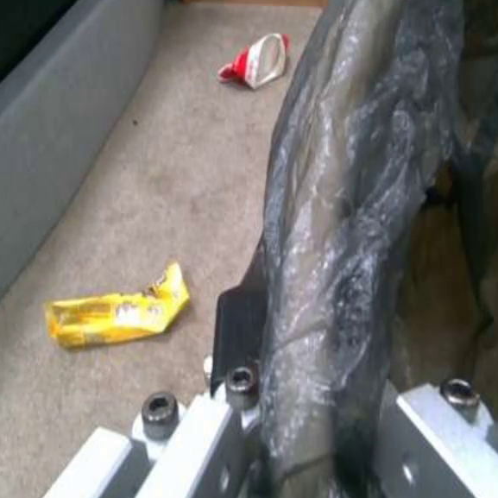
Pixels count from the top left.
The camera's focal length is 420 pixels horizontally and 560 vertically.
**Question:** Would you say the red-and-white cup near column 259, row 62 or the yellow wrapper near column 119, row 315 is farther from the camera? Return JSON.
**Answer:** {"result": "red-and-white cup"}

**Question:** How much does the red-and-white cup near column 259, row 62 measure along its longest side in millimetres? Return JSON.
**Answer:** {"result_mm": 142}

